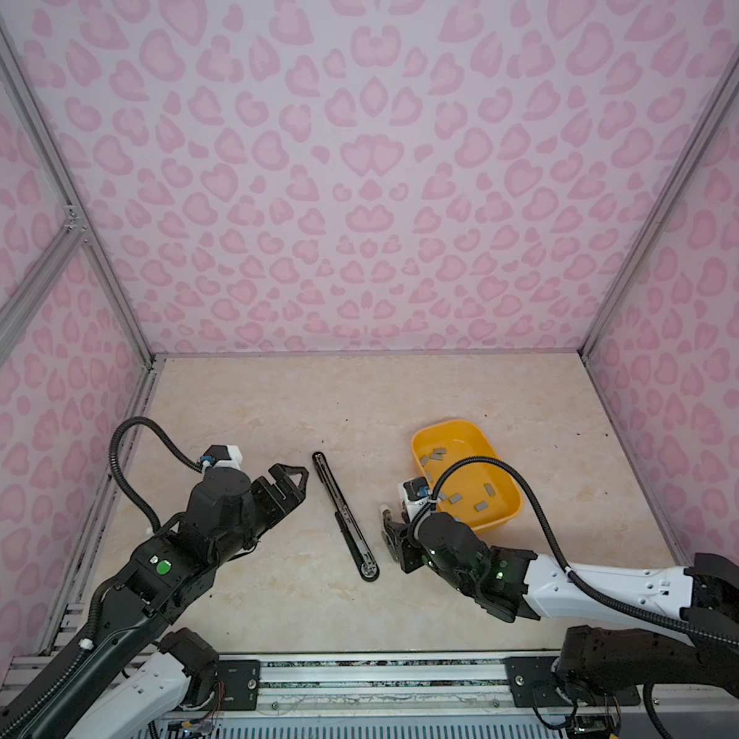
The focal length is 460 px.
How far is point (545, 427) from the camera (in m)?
1.082
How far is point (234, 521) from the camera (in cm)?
55.8
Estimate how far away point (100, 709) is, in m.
0.536
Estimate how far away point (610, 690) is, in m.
0.622
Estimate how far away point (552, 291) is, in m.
1.129
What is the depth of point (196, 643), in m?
0.675
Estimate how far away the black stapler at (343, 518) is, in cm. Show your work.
Real size ≈ 28.0 cm
Edge pixels: (312, 457), (374, 580)
Size in the image = sqrt((374 - 312)^2 + (580 - 457)^2) = 138 px
Distance from the camera = focal length * real size / size in the image = 460 * 28.0 / 138 = 93.3 cm
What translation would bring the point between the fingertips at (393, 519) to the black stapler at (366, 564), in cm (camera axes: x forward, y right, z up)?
2.1, -4.9, -8.9
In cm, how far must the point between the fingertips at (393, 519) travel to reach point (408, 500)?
11.6
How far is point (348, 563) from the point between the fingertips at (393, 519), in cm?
13.3
